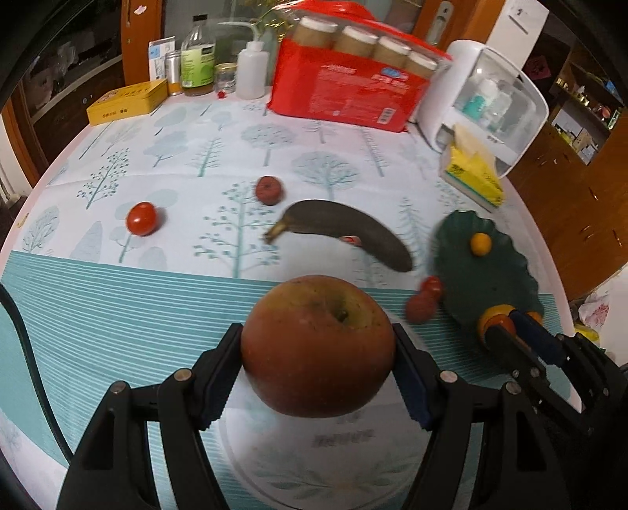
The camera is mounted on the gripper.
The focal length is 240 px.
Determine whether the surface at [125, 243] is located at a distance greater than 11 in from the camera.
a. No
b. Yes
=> a.
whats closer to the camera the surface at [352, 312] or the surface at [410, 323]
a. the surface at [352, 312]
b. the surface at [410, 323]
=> a.
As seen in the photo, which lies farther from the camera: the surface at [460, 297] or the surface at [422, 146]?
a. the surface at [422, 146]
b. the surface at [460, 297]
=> a.
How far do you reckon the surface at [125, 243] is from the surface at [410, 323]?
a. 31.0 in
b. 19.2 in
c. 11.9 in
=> c.
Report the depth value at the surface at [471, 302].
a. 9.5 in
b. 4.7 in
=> a.
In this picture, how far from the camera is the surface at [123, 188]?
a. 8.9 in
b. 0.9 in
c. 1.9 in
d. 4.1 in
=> a.
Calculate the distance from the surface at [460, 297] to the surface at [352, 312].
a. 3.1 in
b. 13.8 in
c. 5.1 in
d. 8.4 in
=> d.
